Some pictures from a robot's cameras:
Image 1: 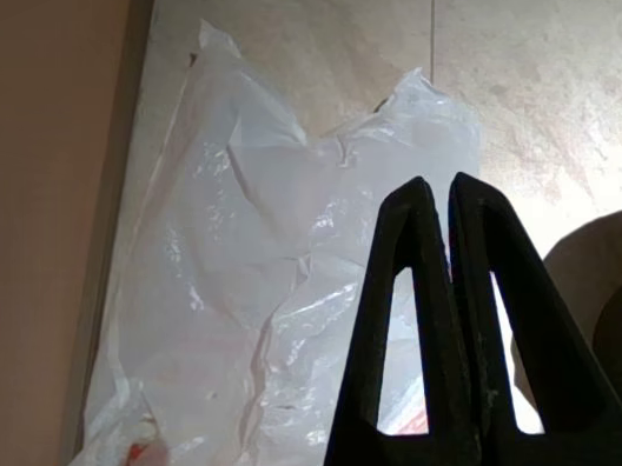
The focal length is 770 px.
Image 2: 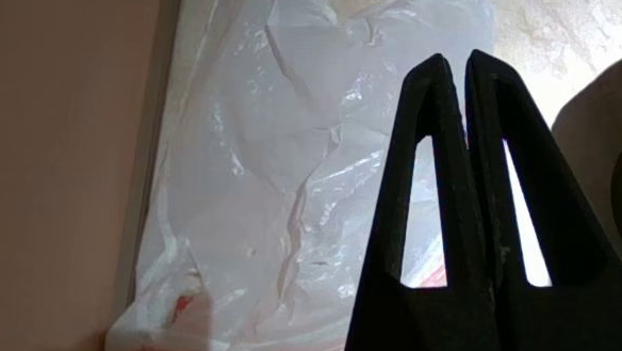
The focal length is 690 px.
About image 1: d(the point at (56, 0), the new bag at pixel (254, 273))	22.0 cm
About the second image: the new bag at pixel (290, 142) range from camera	54.6 cm
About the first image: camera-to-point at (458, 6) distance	84.2 cm
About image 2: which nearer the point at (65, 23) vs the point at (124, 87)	the point at (65, 23)
